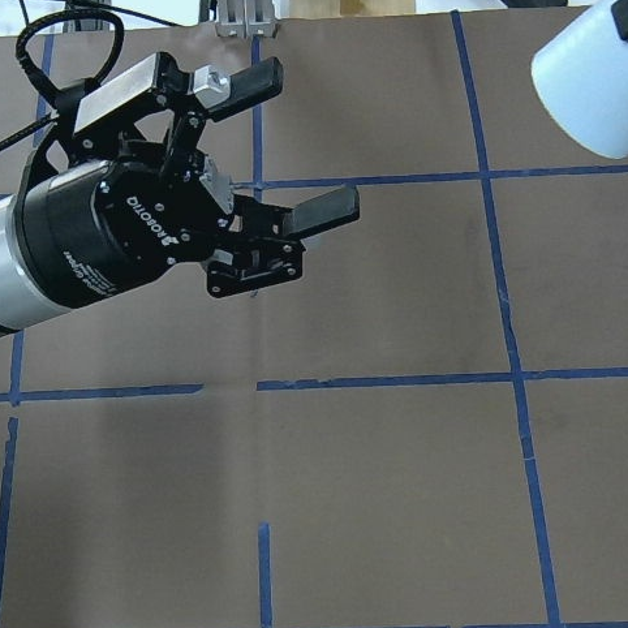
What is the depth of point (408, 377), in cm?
87.9
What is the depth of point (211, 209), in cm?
49.2
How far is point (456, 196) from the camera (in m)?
0.958
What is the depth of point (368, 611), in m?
0.791
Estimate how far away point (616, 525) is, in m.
0.807
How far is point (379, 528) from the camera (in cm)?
82.3
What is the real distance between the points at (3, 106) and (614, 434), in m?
0.748
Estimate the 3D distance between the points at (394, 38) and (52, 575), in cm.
71.1
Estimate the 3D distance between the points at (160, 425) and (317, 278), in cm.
22.4
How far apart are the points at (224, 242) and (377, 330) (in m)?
0.424
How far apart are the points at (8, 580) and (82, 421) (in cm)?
16.3
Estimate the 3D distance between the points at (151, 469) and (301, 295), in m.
0.233
